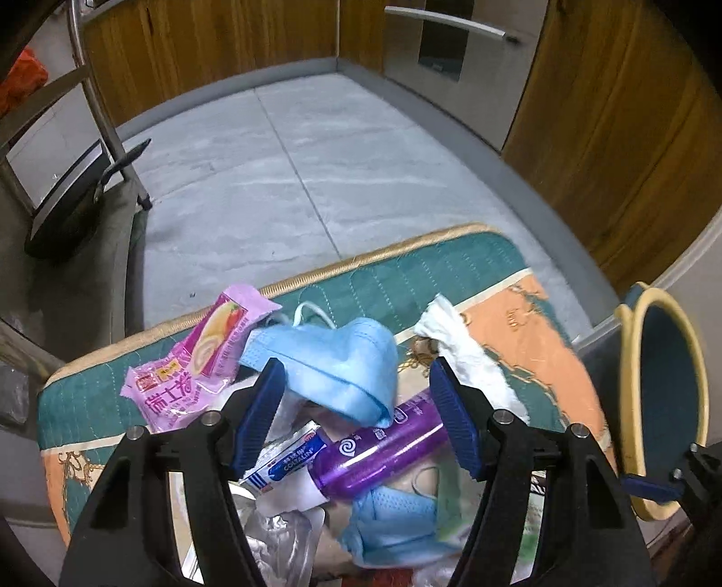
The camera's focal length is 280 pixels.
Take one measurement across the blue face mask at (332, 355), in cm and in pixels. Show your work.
Physical size ≈ 7.2 cm
Endpoints: (271, 326), (396, 386)
Apparent size = √((396 - 271)² + (386 - 326)²) = 139 px
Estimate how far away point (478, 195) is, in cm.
61.2
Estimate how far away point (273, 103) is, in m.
0.88
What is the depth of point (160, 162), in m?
0.69
